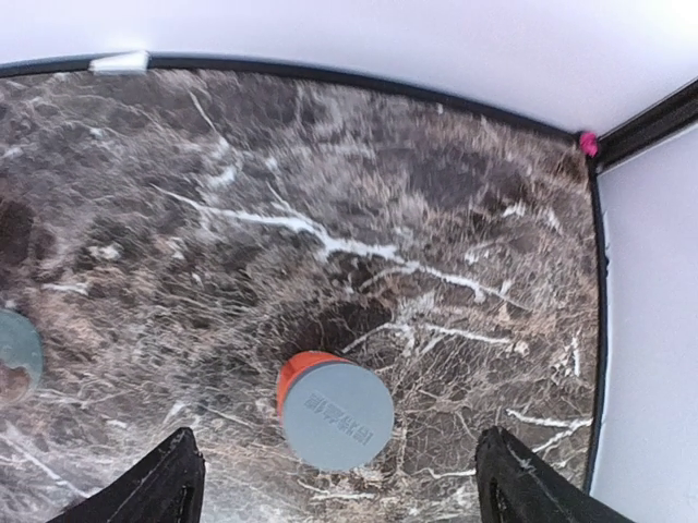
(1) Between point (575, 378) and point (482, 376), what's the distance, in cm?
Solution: 11.2 cm
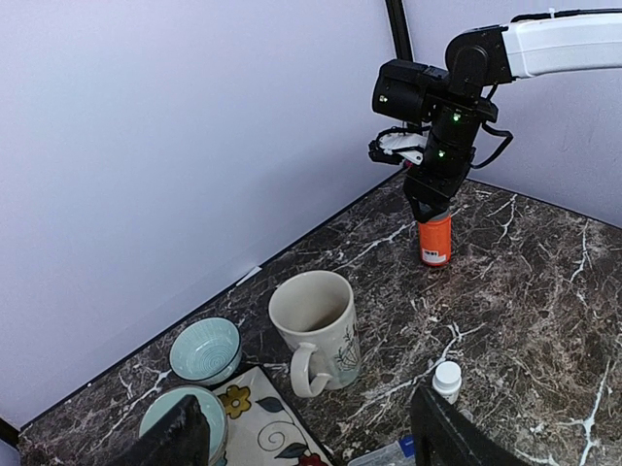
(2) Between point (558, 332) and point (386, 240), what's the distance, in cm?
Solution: 35.1 cm
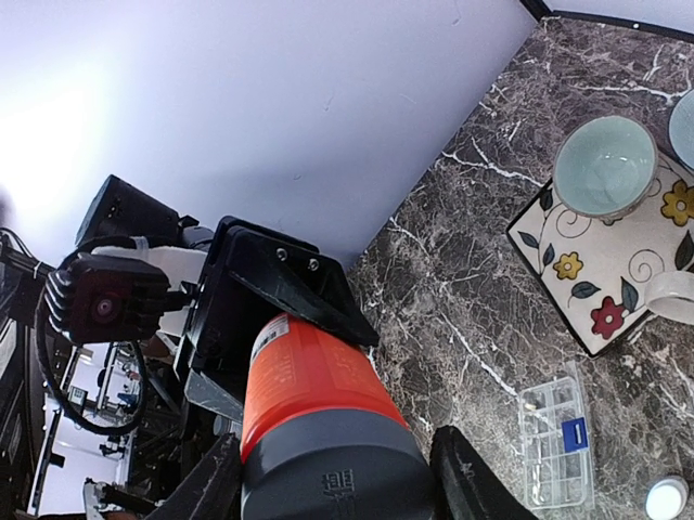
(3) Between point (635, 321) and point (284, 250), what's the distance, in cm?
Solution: 31.6 cm
